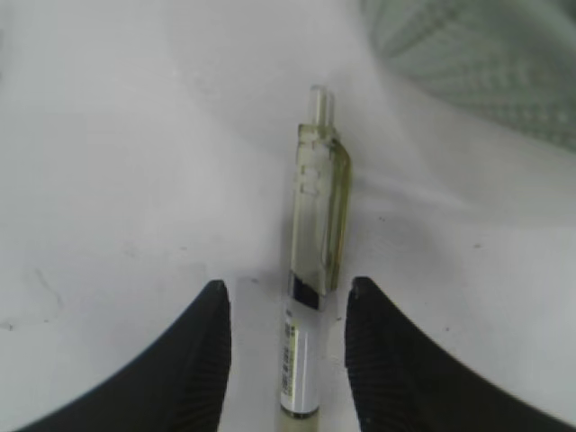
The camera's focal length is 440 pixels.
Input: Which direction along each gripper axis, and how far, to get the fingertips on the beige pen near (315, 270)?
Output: Right by 0.3 inches, up by 0.1 inches and forward by 0.3 inches
